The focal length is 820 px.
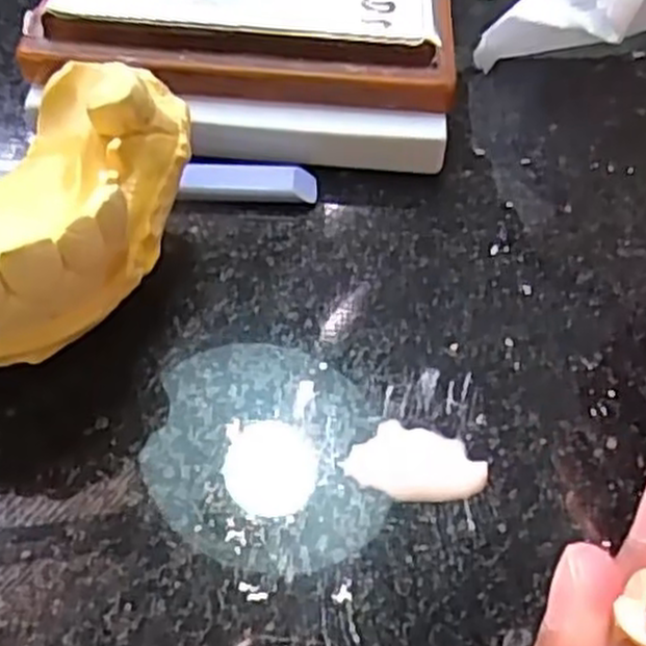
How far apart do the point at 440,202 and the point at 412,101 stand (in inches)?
0.92

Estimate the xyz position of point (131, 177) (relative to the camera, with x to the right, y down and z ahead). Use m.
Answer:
(-0.035, -0.027, 0.151)

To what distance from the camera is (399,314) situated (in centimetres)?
16.5

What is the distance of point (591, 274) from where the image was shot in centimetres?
17.3

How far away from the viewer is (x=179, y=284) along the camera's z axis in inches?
6.58

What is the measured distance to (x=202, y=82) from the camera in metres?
0.183

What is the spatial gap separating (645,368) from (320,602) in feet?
0.255

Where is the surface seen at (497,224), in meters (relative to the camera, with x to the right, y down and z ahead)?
(0.039, -0.022, 0.180)

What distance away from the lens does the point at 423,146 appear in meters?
0.181

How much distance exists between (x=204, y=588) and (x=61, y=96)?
10.2 centimetres

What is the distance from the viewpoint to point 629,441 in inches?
5.82

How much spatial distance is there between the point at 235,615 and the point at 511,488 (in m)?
0.051

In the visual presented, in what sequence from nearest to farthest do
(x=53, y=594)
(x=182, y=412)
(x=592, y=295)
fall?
(x=53, y=594), (x=182, y=412), (x=592, y=295)

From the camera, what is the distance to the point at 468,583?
5.18 inches

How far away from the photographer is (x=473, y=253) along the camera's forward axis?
175mm

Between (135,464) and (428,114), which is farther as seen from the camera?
(428,114)

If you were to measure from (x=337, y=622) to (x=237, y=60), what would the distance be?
120 mm

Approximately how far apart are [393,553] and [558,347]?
55mm

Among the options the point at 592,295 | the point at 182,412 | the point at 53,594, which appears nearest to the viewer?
the point at 53,594

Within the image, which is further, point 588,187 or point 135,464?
point 588,187

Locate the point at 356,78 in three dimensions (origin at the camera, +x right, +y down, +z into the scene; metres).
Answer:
(0.007, -0.054, 0.181)

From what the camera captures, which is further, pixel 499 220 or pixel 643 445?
pixel 499 220

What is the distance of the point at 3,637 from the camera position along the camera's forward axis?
12.4cm
